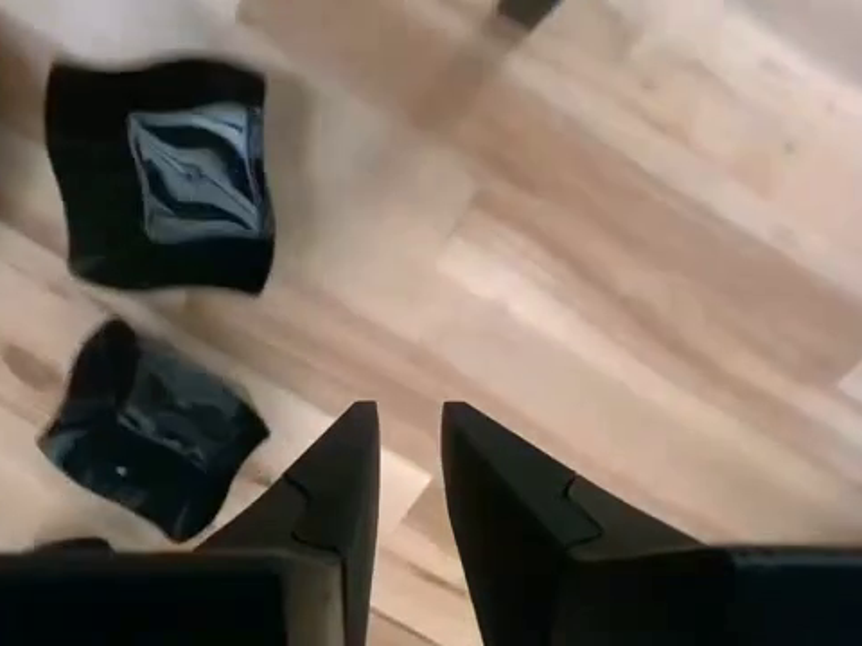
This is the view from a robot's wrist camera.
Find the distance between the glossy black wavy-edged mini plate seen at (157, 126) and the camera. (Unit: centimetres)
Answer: Close to 22.8 cm.
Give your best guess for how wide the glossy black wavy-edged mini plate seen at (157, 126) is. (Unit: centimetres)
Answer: About 8.4 cm, judging by the image.
